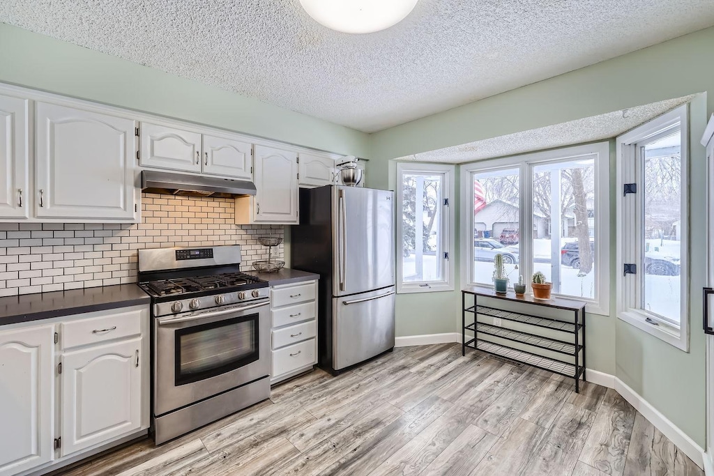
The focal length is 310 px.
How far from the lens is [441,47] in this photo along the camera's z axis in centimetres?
203

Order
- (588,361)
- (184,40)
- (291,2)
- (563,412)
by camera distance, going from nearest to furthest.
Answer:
(291,2) → (184,40) → (563,412) → (588,361)

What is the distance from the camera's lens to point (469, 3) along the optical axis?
5.36ft

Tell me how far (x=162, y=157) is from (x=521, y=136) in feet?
9.81

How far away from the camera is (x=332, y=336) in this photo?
2951 mm

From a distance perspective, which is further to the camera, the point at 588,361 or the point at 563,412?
the point at 588,361

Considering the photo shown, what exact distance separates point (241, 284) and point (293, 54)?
67.8 inches

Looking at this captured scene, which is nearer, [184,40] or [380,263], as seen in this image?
[184,40]

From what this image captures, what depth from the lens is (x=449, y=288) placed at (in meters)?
3.80

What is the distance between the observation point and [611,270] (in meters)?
2.72

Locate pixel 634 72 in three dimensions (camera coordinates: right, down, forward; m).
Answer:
(1.86, -1.11, 2.05)

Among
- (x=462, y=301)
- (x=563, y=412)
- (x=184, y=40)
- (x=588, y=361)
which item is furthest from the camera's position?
(x=462, y=301)

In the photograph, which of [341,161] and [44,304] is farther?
[341,161]

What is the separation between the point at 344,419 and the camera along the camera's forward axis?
7.41ft

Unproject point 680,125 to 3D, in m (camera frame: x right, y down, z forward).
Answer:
(2.10, -0.73, 1.98)

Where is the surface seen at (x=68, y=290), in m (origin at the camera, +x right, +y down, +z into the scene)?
(-2.06, 0.37, 2.18)

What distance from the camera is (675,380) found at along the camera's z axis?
79.4 inches

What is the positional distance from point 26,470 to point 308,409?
5.22ft

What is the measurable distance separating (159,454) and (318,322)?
4.99 feet

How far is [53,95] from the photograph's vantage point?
1.96 m

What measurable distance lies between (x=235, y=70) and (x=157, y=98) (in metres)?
0.62

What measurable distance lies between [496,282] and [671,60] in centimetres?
215

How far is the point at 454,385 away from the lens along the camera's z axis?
2.77 metres
